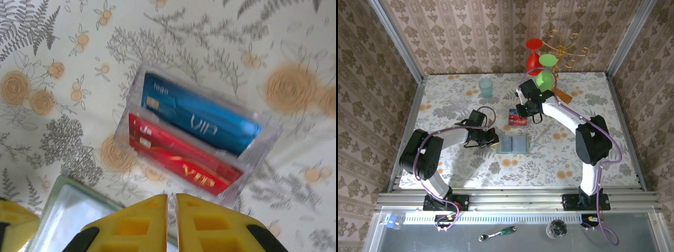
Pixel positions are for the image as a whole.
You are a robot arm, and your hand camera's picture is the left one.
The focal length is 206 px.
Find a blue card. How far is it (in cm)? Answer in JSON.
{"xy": [199, 118], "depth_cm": 14.9}
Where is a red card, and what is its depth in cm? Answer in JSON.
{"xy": [181, 160], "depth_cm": 16.6}
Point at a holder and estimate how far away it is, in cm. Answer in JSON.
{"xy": [256, 152], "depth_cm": 14.1}
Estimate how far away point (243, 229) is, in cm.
6.1
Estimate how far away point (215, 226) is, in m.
0.072
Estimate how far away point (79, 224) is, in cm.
20.4
